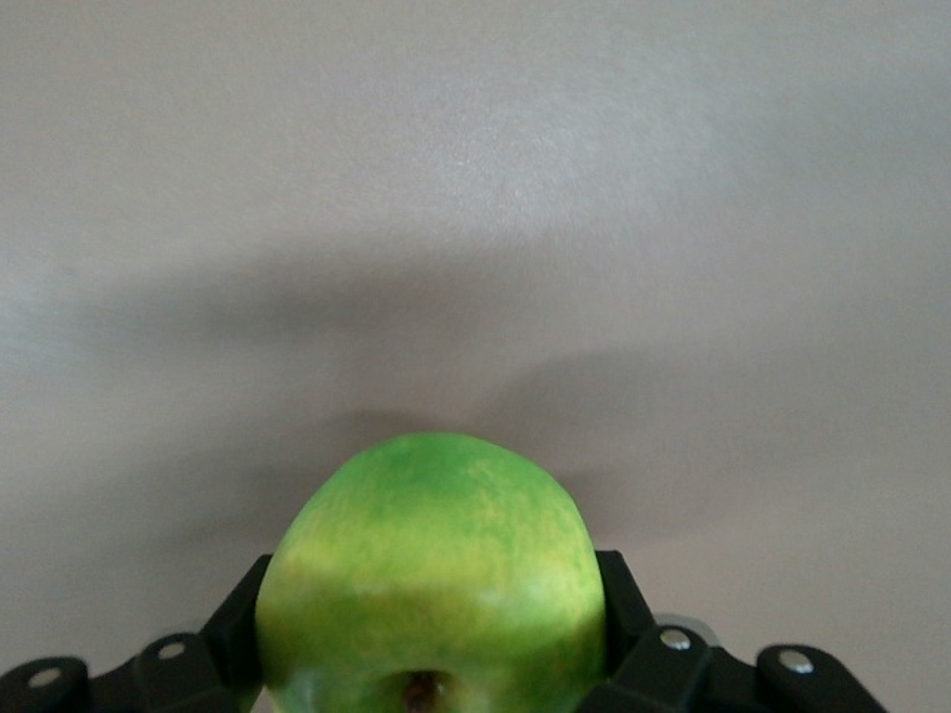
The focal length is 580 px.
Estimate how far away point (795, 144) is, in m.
0.188
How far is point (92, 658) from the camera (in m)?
0.223
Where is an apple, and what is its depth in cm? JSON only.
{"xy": [431, 585], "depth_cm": 11.1}
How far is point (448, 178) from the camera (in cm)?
18.8
